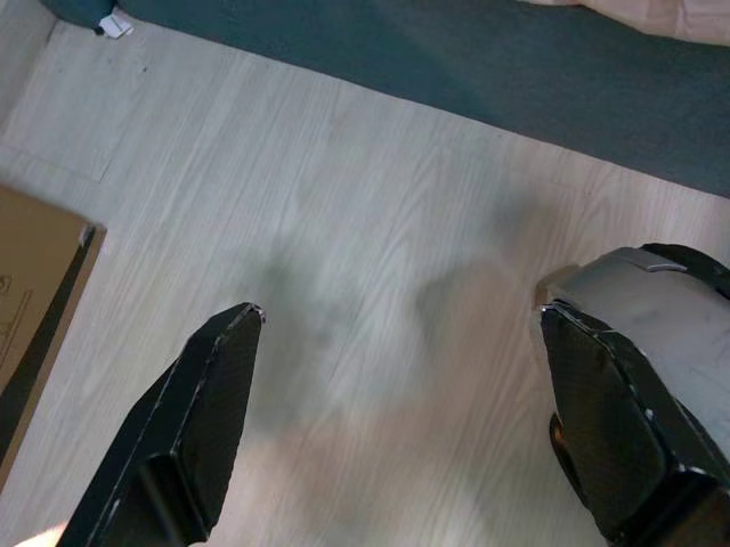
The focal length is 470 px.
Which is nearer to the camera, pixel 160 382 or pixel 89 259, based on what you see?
pixel 160 382

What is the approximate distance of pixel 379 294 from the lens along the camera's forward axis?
464mm

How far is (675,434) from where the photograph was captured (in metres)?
0.069

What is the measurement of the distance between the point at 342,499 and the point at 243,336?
375 mm

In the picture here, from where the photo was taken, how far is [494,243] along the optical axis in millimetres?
459

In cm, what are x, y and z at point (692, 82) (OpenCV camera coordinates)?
(23.3, -13.7, 33.3)

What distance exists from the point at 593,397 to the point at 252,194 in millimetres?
472

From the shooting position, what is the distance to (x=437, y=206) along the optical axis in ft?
1.566

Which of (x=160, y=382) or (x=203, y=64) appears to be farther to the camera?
(x=203, y=64)

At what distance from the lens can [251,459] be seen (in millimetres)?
437

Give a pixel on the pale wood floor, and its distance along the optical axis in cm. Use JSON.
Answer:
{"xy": [343, 228], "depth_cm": 48.6}

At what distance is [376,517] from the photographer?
1.340ft

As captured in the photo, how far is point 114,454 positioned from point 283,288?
1.368 ft

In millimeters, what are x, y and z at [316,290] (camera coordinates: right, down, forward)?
(-53, 18, 474)

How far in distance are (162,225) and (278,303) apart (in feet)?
0.549

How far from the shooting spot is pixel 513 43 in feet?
1.234

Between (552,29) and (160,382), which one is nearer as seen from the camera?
(160,382)

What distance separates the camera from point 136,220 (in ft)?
1.715
